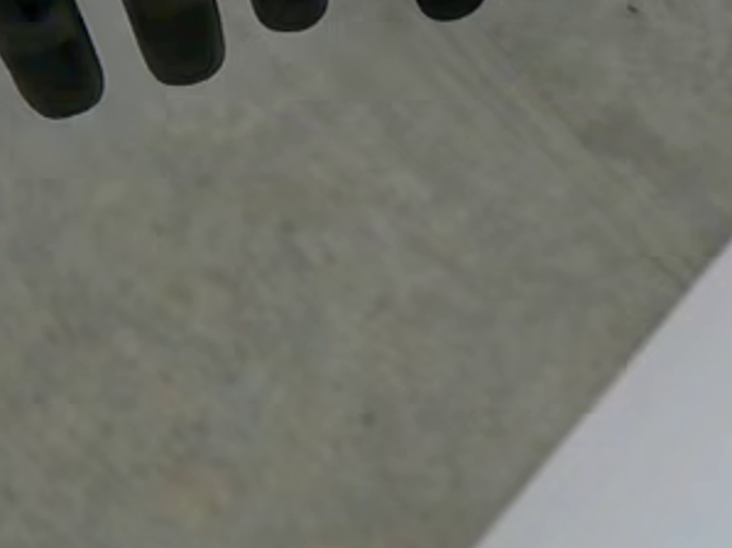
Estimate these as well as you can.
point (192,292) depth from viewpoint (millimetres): 556
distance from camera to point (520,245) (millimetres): 595
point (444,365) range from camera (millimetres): 579
